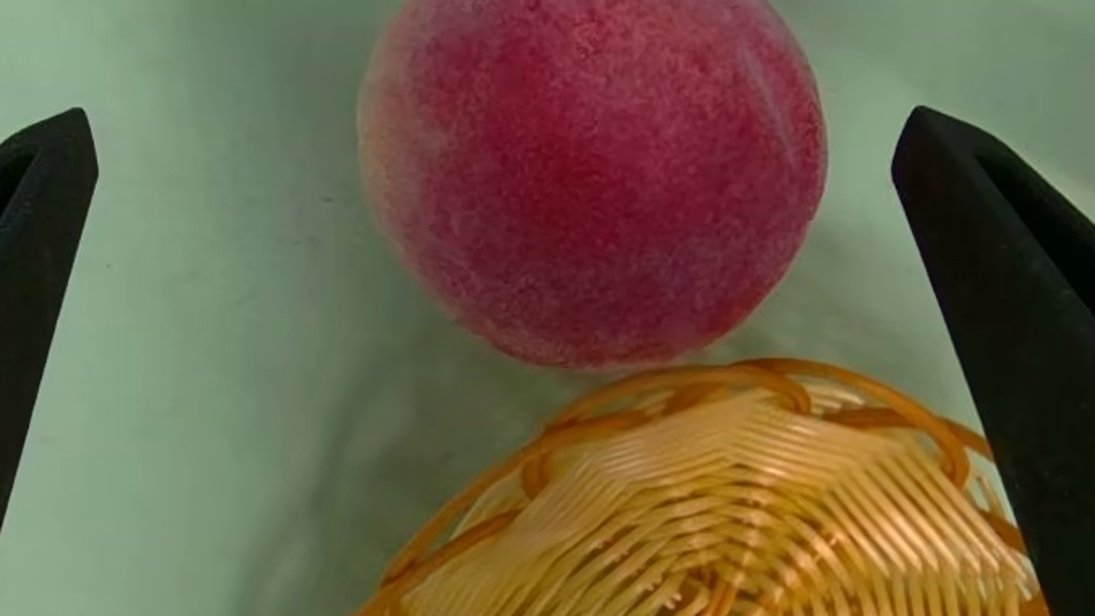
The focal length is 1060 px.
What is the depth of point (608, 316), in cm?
14.6
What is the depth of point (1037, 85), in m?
0.19
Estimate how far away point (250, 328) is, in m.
0.21
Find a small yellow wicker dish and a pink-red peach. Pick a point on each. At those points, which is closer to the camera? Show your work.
Small yellow wicker dish: pixel (732, 589), depth ≈ 18.8 cm
Pink-red peach: pixel (596, 141), depth ≈ 13.4 cm
Compare the depths: 13.4 < 18.8
Closer: pink-red peach
